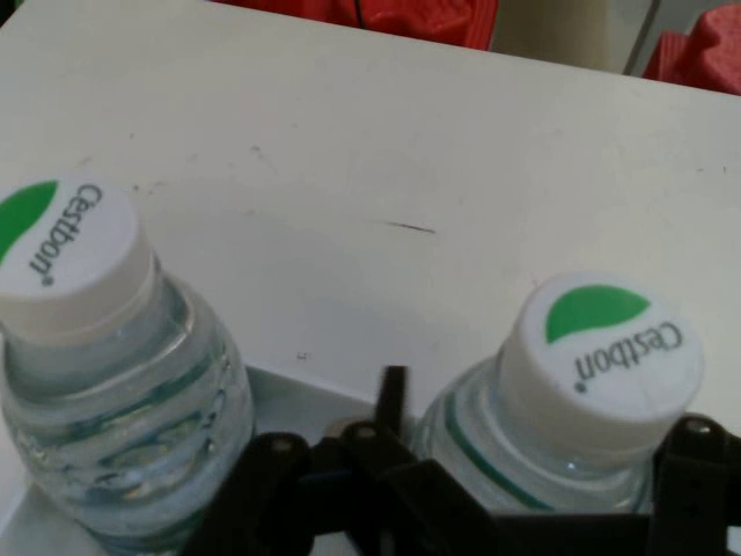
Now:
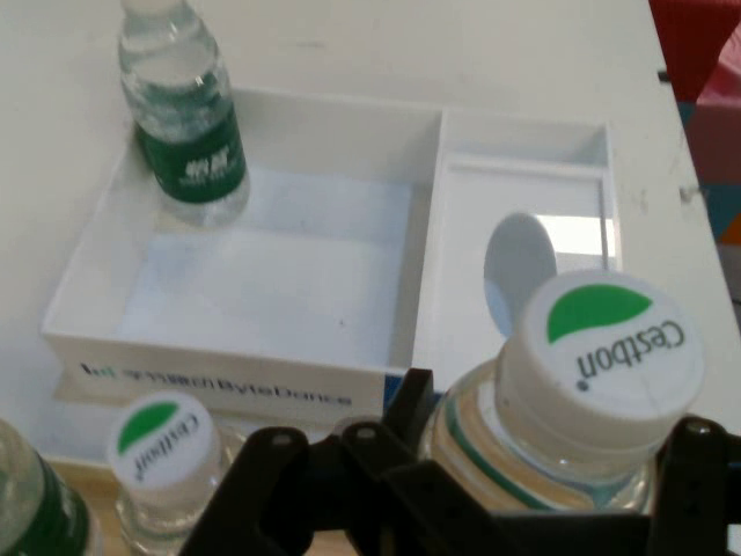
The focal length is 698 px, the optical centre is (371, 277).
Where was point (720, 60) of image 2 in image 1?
out of view
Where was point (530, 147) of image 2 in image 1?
out of view
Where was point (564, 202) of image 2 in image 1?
out of view
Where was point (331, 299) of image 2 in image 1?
out of view
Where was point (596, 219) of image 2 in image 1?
out of view
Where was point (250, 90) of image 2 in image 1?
[298, 383]
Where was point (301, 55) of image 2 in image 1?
[395, 246]
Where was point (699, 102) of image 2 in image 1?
out of view
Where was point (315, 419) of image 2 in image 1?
out of view
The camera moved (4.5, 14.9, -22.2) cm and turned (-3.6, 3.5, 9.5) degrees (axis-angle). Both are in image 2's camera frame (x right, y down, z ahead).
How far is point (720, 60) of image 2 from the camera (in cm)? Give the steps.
Same point in image 1: out of view, so can't triangulate
Depth ≈ 91.3 cm
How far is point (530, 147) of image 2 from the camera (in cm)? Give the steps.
Same point in image 1: out of view, so can't triangulate
Depth ≈ 46.7 cm
